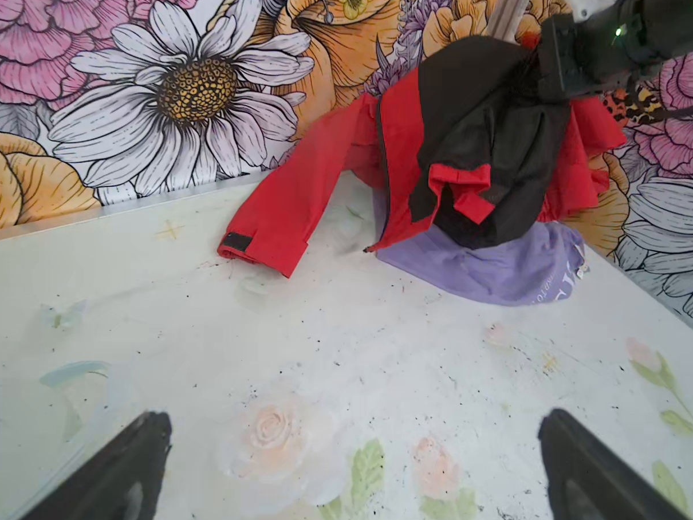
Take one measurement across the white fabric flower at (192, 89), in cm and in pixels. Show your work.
Real size ~ 33.2 cm
Edge pixels: (52, 119), (313, 65)
Size in pixels = sqrt((313 - 52)**2 + (119 - 65)**2) = 267 px
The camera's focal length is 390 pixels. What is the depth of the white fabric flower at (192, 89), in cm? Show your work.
Distance = focal length * real size / size in pixels = 390 * 33.2 / 267 = 48.5 cm
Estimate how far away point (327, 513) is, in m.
0.313
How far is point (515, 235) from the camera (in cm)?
44.3
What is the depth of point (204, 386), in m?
0.366
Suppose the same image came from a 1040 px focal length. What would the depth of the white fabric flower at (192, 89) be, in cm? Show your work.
Distance = focal length * real size / size in pixels = 1040 * 33.2 / 267 = 129.3 cm
